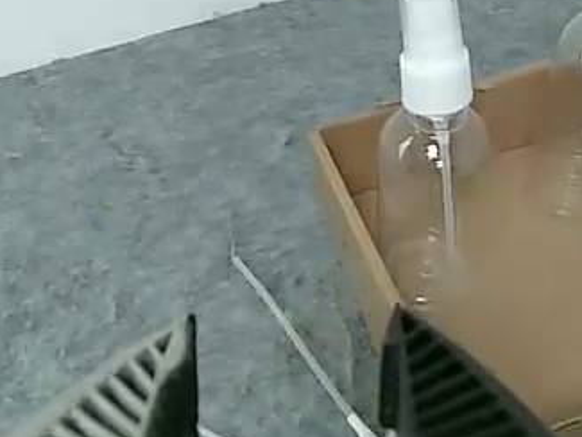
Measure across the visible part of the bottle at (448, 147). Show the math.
Real size: about 3.7 cm
Edges: (378, 147), (489, 147)
Apparent size = 489 - 378 = 111 px
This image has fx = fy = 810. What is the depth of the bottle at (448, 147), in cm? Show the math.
Distance from the camera = focal length * real size / apparent size = 810 * 3.7 / 111 = 27.0 cm
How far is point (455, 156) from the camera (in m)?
0.27
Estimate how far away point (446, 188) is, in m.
0.28
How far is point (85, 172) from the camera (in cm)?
37.4
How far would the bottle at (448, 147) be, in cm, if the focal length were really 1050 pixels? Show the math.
Distance from the camera = focal length * real size / apparent size = 1050 * 3.7 / 111 = 35.0 cm
